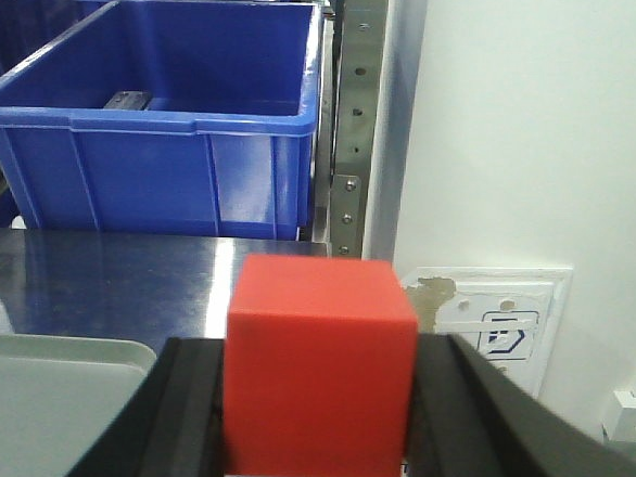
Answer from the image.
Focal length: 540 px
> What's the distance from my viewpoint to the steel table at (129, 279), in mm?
510 mm
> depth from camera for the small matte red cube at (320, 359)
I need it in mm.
94 mm
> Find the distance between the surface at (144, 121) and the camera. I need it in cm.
49.6 cm
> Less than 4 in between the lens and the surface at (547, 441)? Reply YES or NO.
YES
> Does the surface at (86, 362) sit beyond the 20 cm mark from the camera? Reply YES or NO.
YES
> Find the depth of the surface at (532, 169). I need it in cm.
75.5 cm
